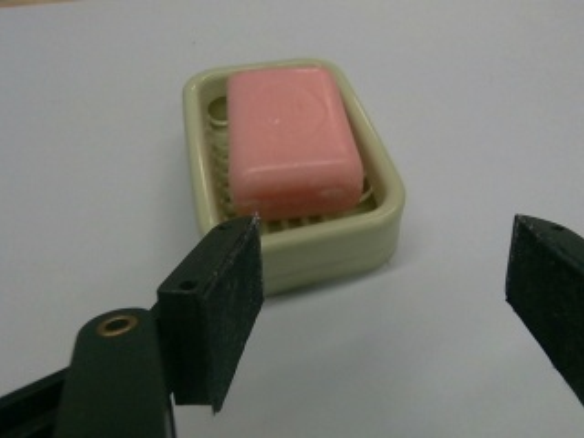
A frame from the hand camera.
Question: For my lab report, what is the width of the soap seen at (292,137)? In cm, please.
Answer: 5

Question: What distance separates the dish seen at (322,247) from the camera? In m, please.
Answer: 0.15

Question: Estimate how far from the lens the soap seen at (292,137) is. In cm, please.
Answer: 16

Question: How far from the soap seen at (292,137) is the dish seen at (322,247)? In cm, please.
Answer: 5

